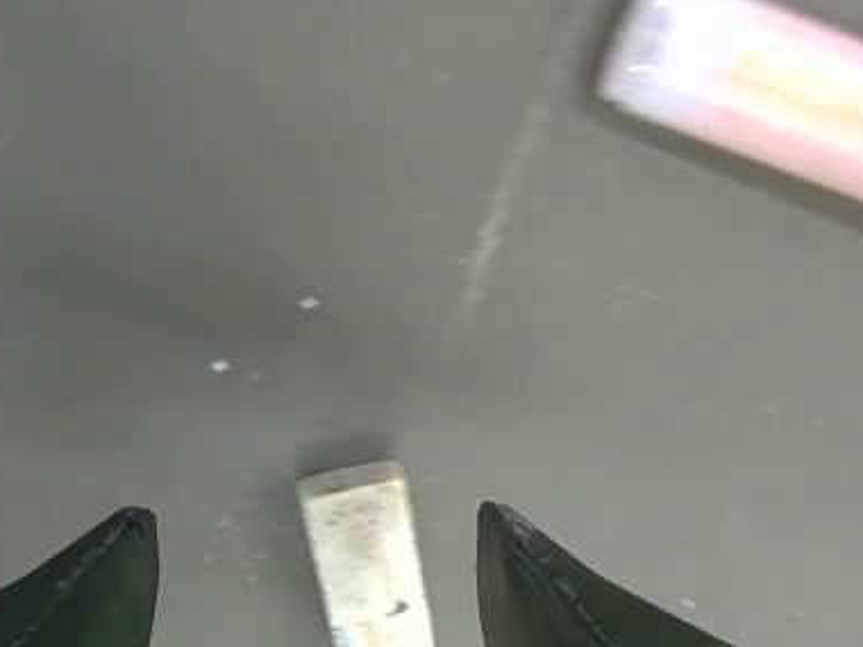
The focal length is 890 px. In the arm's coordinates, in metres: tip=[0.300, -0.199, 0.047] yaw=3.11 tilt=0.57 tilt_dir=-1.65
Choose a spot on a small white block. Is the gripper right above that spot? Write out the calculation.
Small white block: at (357, 505)
Going straight down, the gripper lands at: (309, 460)
Error right in the picture ~ 0.009 m
Error up in the picture ~ -0.007 m
Picture right, in the arm's axes = (cos(yaw), sin(yaw)) = (cos(3.11), sin(3.11)) = (-1.000, 0.032)
Picture up, in the arm's axes = (-sin(yaw), cos(yaw)) = (-0.032, -1.000)
Move = error right * picture right + error up * picture up = 0.009 * (-1.000, 0.032) + (-0.007) * (-0.032, -1.000) = (-0.009, 0.007) m
Goal = tip + move = (0.300, -0.199) + (-0.009, 0.007) = (0.291, -0.192) m
Distance to move = sqrt((-0.009)**2 + 0.007**2) = 0.011 m
Lined up (within 0.02 m)? 0.011 < 0.02, so yes
